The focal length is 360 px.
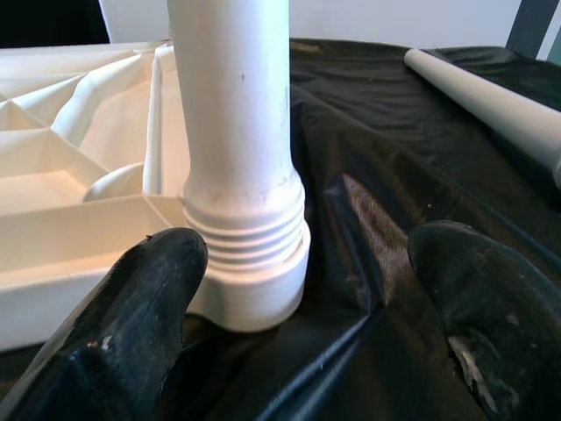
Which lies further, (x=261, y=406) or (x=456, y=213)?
(x=456, y=213)

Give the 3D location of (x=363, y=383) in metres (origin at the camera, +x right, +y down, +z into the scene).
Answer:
(0.024, 0.052, 0.104)

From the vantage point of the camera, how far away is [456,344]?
0.076 meters

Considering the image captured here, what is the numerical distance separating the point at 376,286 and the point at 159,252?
0.085 m

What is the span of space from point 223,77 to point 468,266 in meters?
0.071

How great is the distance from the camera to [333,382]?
104mm

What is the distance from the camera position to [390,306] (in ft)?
0.414

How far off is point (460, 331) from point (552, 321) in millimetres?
20

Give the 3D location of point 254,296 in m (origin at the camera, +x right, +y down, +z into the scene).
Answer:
(-0.008, 0.029, 0.114)

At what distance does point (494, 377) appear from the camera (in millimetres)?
66

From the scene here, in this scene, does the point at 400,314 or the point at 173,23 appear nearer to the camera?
the point at 173,23

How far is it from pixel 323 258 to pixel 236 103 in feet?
0.247

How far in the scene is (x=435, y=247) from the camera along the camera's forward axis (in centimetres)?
8.6

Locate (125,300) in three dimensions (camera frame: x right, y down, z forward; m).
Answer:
(-0.027, 0.017, 0.062)

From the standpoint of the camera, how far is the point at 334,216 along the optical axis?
0.523 ft

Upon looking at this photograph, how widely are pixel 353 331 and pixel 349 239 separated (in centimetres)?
4.2

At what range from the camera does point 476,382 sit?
7.0cm

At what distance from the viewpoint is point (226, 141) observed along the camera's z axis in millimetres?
97

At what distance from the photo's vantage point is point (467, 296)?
0.239ft

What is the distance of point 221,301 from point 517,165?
0.210 m
